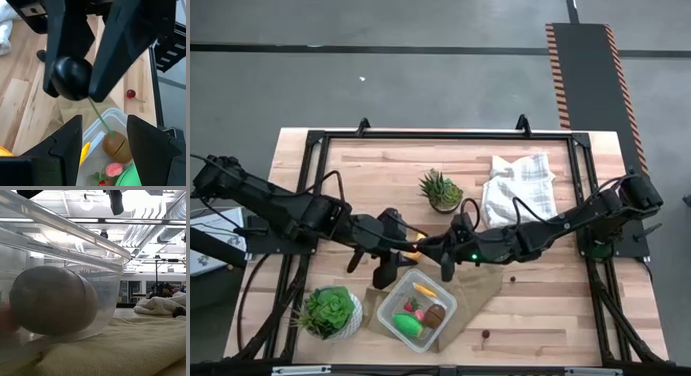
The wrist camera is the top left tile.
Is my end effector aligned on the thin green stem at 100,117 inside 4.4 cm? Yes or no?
no

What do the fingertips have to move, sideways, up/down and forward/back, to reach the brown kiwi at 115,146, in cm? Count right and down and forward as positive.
3.2, 14.5, 16.7

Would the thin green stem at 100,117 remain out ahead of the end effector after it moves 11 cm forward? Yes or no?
yes

